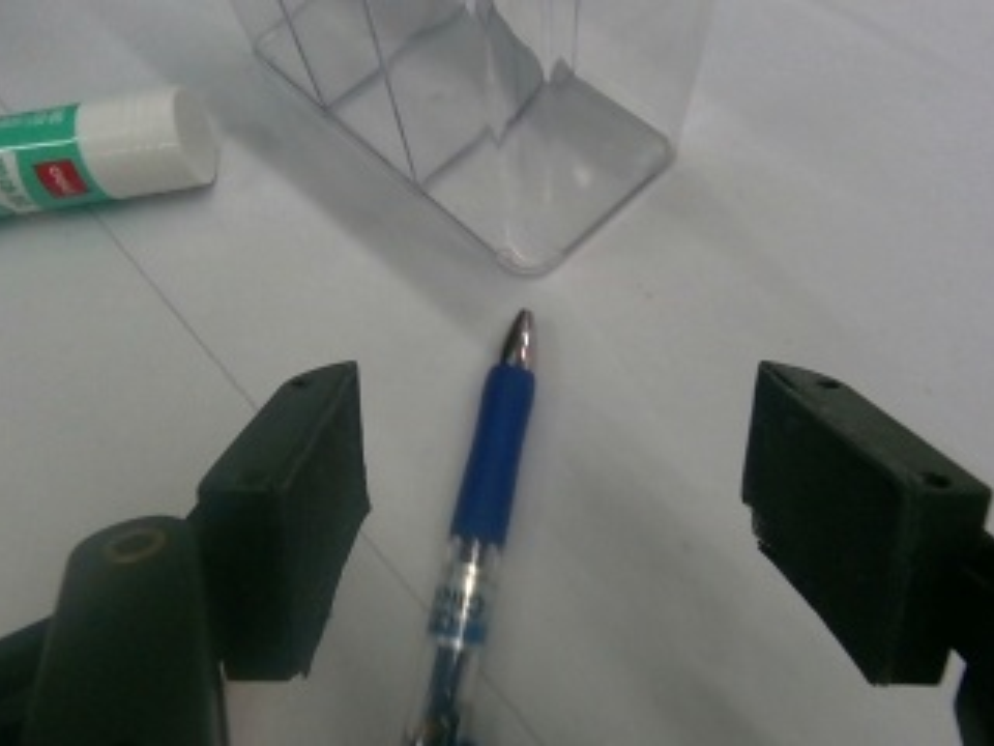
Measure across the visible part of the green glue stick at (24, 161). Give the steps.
True size ≈ 2.5 cm
Edge pixels: (17, 115), (32, 214)
Size in the image = √((32 - 17)² + (214 - 115)²) = 100 px
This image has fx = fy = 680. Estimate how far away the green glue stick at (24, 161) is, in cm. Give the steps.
Depth = focal length · true size / size in the image = 680 · 2.5 / 100 = 17.0 cm
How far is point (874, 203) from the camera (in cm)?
17.1
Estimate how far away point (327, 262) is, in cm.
17.7
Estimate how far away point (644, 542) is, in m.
0.143
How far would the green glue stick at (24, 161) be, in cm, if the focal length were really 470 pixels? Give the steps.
Depth = focal length · true size / size in the image = 470 · 2.5 / 100 = 11.8 cm
